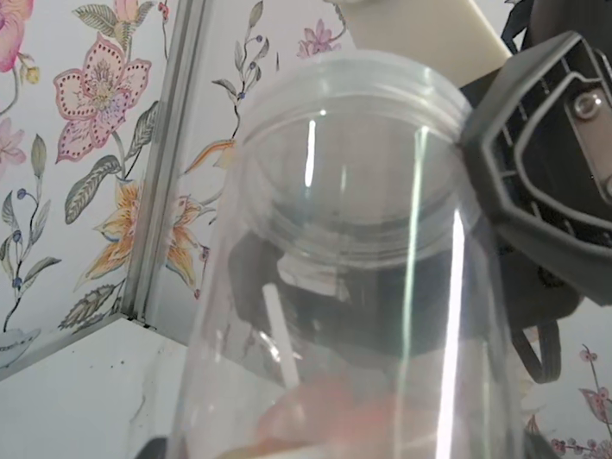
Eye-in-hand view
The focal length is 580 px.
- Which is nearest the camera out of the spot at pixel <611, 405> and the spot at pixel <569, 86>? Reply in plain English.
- Should be the spot at pixel <569, 86>.
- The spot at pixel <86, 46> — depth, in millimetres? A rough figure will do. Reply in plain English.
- Estimated at 701 mm.
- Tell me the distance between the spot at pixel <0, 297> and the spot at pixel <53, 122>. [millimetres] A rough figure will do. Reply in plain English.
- Around 197 mm.
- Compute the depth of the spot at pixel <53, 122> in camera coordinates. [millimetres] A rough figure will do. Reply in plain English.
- The camera is 696 mm from the spot at pixel <53, 122>.
